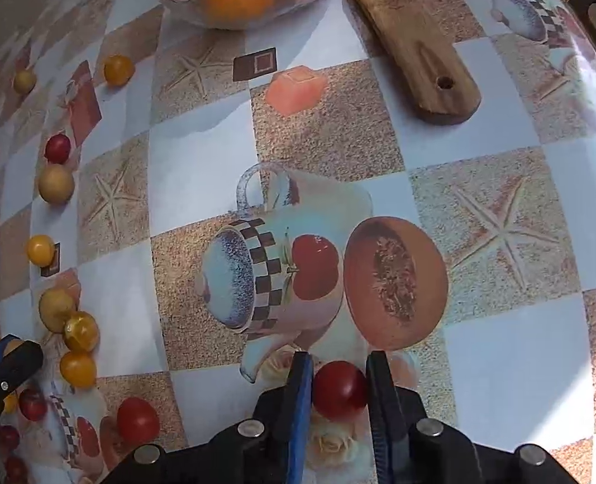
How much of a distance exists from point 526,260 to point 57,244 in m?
0.263

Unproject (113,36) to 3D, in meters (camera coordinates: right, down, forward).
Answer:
(-0.158, -0.175, 0.220)

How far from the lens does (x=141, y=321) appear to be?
16.0 cm

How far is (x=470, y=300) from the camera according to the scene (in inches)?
4.79

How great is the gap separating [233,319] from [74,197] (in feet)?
0.472

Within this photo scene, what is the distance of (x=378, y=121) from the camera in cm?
14.7

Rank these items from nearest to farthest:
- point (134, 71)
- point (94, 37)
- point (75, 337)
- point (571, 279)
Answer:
point (571, 279)
point (75, 337)
point (134, 71)
point (94, 37)

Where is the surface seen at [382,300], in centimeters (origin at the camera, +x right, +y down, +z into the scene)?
(3.3, 2.3, 13.2)

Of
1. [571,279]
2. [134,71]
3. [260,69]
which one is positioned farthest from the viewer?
[134,71]

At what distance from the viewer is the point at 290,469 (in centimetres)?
6.3

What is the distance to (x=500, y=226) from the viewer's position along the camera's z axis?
0.402 ft

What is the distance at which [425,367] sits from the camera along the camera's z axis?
0.401ft

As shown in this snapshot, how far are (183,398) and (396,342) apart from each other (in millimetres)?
103

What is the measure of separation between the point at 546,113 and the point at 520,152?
0.091 feet

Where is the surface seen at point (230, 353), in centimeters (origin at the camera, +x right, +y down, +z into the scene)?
(-3.1, 4.8, 14.4)

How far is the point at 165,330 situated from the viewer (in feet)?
0.507

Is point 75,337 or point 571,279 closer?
point 571,279

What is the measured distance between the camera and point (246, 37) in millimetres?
178

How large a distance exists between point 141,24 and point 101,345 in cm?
23.3

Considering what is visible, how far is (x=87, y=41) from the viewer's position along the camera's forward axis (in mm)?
232

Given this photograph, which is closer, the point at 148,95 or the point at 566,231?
the point at 566,231

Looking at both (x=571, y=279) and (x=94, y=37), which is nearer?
(x=571, y=279)

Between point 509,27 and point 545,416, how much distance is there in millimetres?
192
